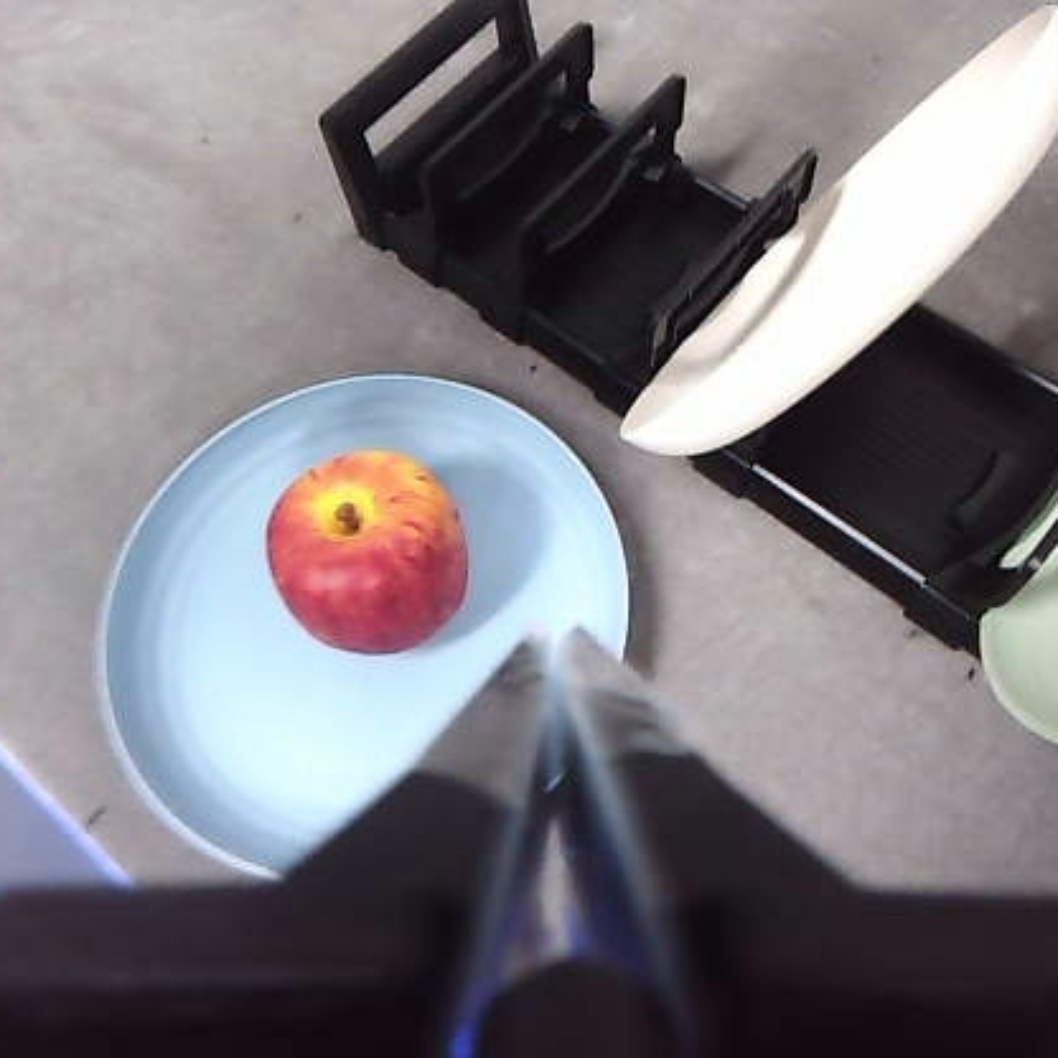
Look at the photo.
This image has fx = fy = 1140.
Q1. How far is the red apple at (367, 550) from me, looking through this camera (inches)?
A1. 15.2 inches

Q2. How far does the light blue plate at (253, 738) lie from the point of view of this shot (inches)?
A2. 16.9 inches

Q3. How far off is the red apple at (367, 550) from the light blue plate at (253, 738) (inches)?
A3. 3.9 inches

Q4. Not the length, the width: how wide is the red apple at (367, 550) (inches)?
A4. 2.6 inches

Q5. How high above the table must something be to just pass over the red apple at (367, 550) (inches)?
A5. 2.9 inches

